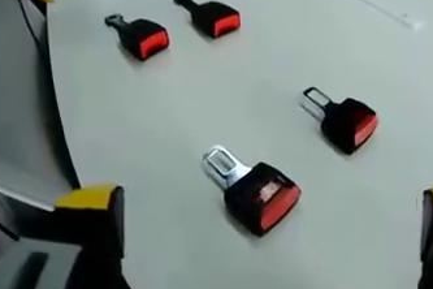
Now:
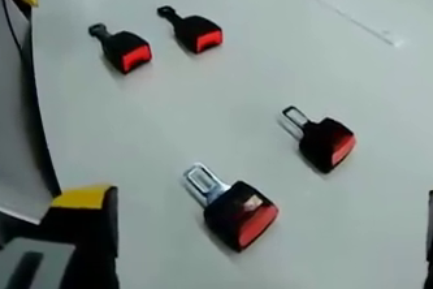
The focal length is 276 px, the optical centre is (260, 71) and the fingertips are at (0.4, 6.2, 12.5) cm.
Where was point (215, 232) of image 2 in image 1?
[235, 216]
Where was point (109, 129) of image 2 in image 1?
[127, 115]
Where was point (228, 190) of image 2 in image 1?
[249, 172]
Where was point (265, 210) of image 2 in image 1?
[288, 191]
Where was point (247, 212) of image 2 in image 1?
[269, 195]
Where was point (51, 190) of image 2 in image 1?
[67, 178]
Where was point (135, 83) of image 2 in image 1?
[153, 70]
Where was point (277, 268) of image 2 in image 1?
[299, 255]
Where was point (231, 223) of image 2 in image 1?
[252, 207]
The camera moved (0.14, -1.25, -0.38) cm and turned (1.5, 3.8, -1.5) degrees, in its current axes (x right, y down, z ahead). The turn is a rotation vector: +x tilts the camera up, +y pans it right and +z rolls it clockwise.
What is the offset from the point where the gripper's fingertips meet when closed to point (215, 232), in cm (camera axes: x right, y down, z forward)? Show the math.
Same point in image 1: (235, 216)
Lens distortion: too large to triangulate
Estimated depth ≈ 20.0 cm
Right of the camera ≈ -3.8 cm
Down from the camera ≈ 13.5 cm
From the fingertips = (right, down, depth) - fingertips = (-3.8, 13.5, 20.0) - (0.4, 6.2, 12.5) = (-4.2, 7.3, 7.5) cm
Is that point where the fingertips would close? no
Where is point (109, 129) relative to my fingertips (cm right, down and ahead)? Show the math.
Same point in image 1: (127, 115)
Lens distortion: too large to triangulate
Estimated depth ≈ 26.5 cm
Right of the camera ≈ -16.5 cm
Down from the camera ≈ 6.4 cm
From the fingertips = (right, down, depth) - fingertips = (-16.5, 6.4, 26.5) - (0.4, 6.2, 12.5) = (-16.9, 0.2, 14.0) cm
Is that point where the fingertips would close? no
